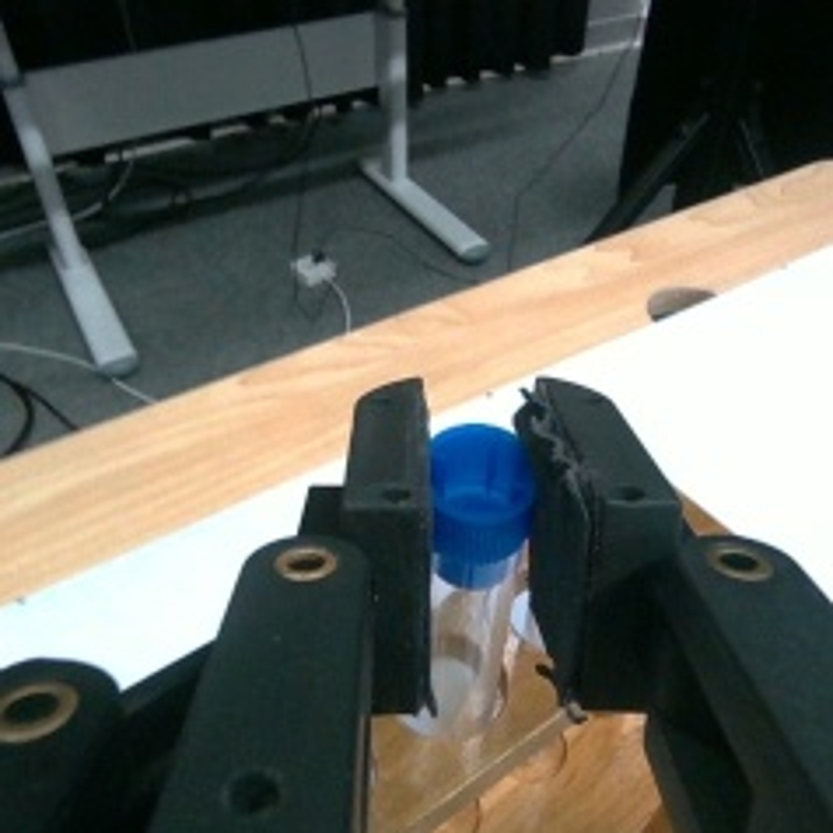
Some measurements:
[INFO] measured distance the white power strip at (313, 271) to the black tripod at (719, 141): 803 mm
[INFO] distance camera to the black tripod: 1399 mm
